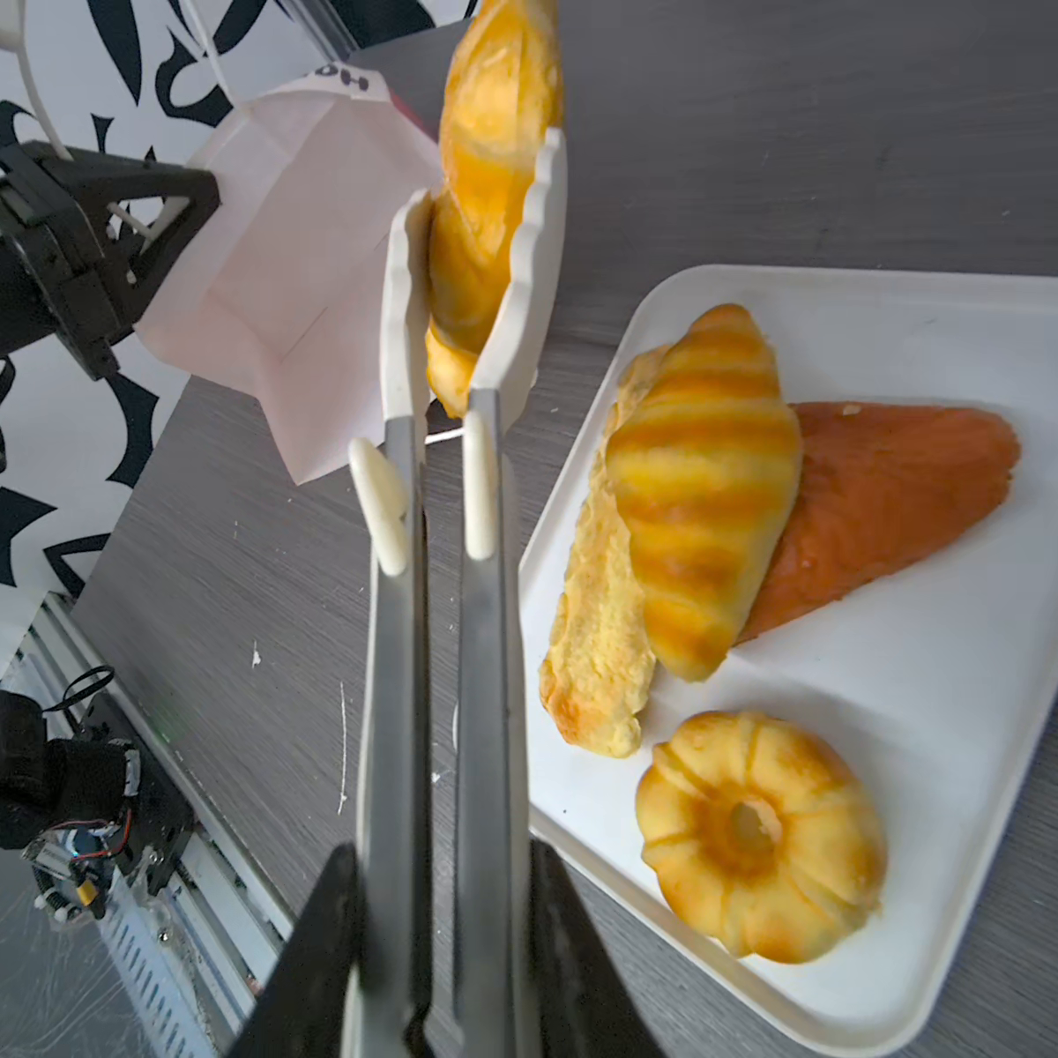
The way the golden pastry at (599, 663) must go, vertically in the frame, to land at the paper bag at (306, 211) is up.
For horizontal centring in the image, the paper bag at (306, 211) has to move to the right.
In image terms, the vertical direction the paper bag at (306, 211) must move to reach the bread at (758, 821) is down.
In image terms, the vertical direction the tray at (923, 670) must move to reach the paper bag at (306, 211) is up.
